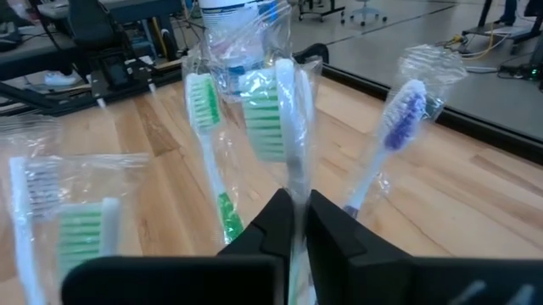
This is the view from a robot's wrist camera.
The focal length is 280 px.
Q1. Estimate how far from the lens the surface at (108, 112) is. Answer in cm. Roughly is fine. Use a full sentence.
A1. In camera coordinates, the surface at (108, 112) has a depth of 55 centimeters.

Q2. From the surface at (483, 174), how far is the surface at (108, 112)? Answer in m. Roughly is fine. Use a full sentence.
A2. A string stretched from the surface at (483, 174) to the surface at (108, 112) would measure 0.62 meters.

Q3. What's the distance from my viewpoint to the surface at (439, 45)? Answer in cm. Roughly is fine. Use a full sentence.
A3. Measured from the camera, the surface at (439, 45) is 322 centimeters away.

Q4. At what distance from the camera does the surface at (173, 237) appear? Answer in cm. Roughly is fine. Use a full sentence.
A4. The surface at (173, 237) has a depth from the camera of 28 centimeters.

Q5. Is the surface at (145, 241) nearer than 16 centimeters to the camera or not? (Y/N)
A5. N

